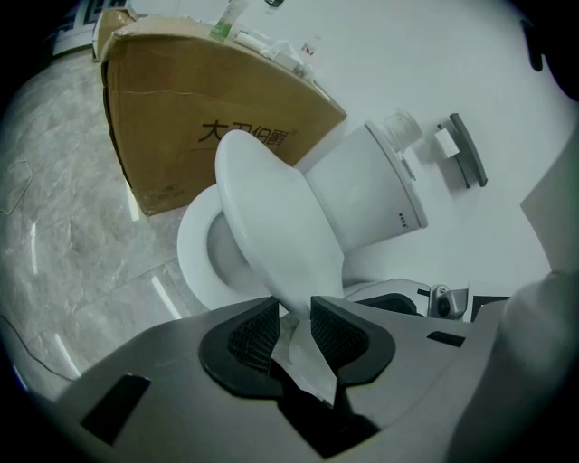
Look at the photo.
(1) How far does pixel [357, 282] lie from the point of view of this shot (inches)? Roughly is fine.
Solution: 32
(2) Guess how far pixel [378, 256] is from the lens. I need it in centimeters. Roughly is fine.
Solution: 68
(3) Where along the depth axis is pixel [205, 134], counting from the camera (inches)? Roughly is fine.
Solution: 12
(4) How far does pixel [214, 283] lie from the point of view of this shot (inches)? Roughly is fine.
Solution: 9
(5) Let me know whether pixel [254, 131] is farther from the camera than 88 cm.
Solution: no
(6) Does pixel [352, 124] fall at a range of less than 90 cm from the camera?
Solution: yes
